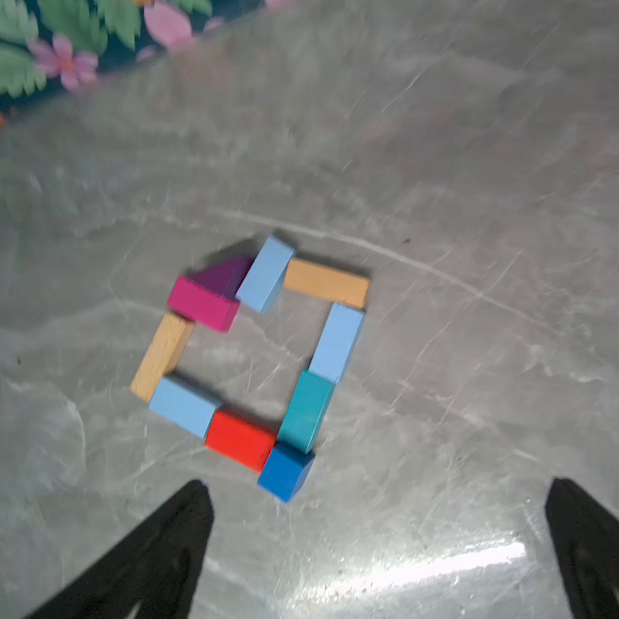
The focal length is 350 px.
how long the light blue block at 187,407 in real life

6.0 cm.

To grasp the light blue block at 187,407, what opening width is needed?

3.3 cm.

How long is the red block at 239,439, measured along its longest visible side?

5.8 cm.

